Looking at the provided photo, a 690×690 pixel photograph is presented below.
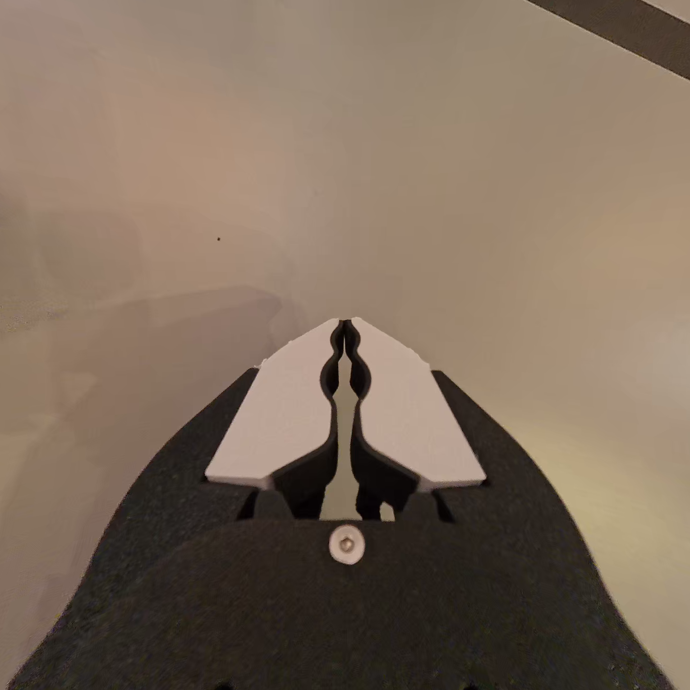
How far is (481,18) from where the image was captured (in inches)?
8.47

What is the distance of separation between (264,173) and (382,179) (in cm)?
8.0

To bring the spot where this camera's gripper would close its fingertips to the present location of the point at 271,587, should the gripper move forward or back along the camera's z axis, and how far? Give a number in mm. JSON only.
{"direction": "back", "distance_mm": 99}

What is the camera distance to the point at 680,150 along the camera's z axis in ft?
0.736

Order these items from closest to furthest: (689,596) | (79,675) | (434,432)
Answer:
(79,675) → (434,432) → (689,596)

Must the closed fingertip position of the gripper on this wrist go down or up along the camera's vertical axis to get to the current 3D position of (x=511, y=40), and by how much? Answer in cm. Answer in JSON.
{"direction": "up", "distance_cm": 21.7}

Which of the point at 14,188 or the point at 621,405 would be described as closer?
the point at 14,188

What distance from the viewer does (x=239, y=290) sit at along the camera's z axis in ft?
0.602

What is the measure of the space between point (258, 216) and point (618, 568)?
0.334 meters

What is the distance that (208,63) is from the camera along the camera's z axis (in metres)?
0.191

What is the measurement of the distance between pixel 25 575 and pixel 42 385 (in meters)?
0.103

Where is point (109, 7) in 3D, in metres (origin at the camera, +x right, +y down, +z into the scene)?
(-0.152, -0.218, 0.187)

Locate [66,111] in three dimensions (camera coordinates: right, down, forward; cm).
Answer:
(-17.3, -14.5, 18.0)

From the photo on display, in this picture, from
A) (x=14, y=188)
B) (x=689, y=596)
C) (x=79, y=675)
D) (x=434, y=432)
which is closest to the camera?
(x=79, y=675)

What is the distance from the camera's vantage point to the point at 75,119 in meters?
0.180

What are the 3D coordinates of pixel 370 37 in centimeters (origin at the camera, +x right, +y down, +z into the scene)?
(1.8, -21.8, 20.5)

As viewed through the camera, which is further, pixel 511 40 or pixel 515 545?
pixel 511 40

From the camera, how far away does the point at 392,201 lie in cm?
19.8

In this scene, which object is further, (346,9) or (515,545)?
(346,9)

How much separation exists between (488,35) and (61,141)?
302mm

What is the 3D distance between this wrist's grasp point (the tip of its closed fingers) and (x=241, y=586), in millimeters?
111

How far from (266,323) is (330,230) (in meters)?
0.075

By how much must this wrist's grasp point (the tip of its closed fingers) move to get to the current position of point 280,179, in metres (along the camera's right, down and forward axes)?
(-0.043, -0.099, 0.048)

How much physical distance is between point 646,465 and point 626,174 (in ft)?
0.699

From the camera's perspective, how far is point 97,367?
171 mm

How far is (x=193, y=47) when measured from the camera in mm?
191

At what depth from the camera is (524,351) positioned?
0.200m
